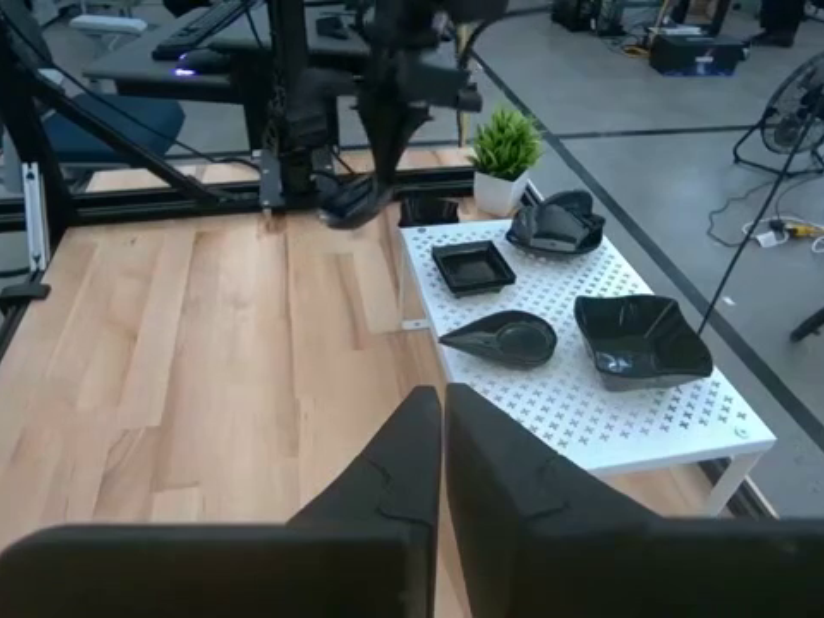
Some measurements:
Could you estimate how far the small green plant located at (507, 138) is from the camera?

The camera is 81.0 cm from the small green plant located at (507, 138).

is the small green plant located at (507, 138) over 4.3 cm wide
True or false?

True

